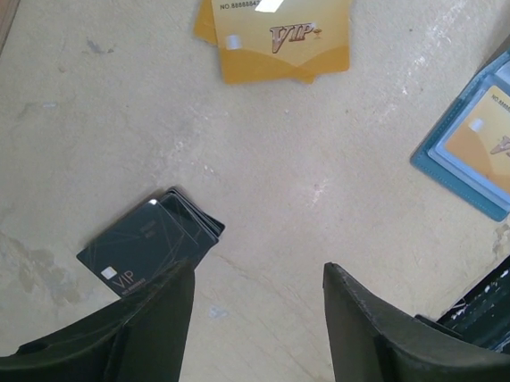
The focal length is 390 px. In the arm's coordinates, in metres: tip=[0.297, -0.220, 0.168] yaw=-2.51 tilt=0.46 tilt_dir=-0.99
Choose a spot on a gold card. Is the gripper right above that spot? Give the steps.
Gold card: pixel (506, 145)
Going straight down, the gripper lands at: (260, 161)
Gap right in the picture: about 0.185 m
Gap up in the picture: about 0.014 m
Picture right, in the arm's axes = (cos(yaw), sin(yaw)) = (cos(-2.51), sin(-2.51)) = (-0.807, -0.590)
Picture up, in the arm's axes = (-sin(yaw), cos(yaw)) = (0.590, -0.807)
Move = gap right * picture right + gap up * picture up = 0.185 * (-0.807, -0.590) + 0.014 * (0.590, -0.807) = (-0.141, -0.120) m
Goal = tip + move = (0.297, -0.220) + (-0.141, -0.120) = (0.156, -0.340) m
Length of the move = sqrt((-0.141)^2 + (-0.120)^2) = 0.185 m
Lined up (within 0.02 m)? 0.185 >= 0.02, so no
